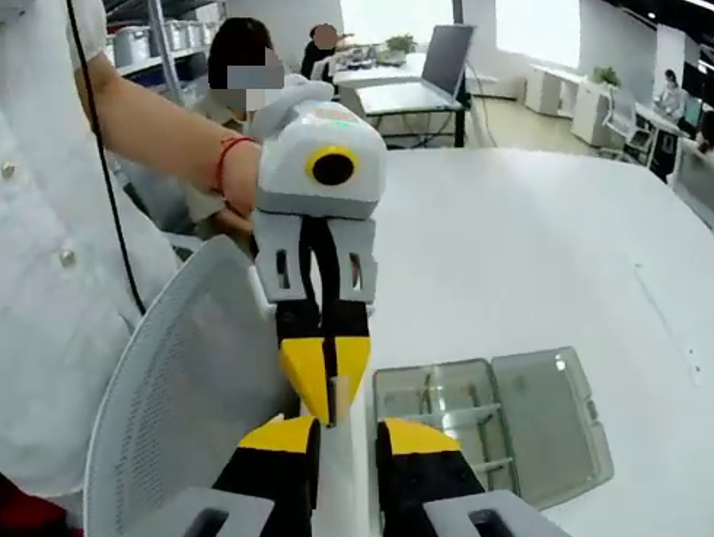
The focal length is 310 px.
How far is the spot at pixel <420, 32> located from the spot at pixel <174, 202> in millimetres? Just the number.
4317
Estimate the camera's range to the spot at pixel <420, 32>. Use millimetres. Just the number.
3437
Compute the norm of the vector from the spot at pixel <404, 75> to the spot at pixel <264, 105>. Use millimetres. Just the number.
2184
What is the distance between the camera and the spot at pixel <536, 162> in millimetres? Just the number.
685
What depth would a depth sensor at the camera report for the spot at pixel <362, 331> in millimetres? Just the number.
166
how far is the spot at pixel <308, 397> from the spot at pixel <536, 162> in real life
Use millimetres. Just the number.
816
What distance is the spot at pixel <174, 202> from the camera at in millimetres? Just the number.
955
